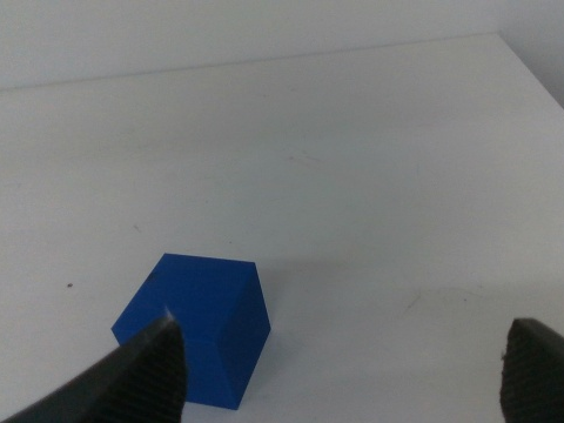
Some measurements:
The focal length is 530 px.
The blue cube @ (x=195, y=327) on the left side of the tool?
yes
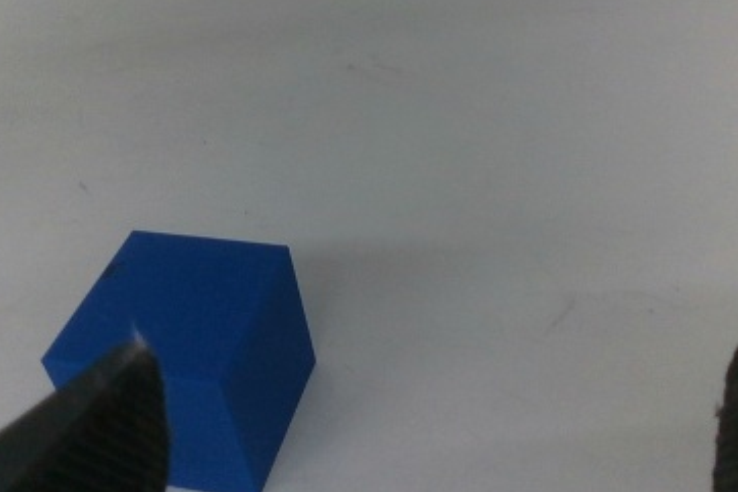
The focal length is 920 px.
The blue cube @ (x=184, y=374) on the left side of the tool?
yes
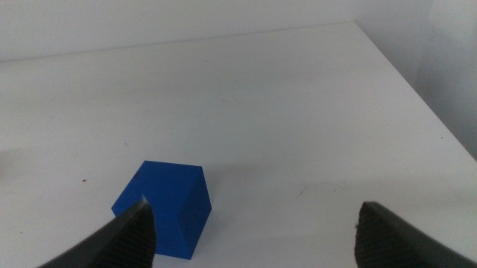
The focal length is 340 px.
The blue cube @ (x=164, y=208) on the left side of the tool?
yes
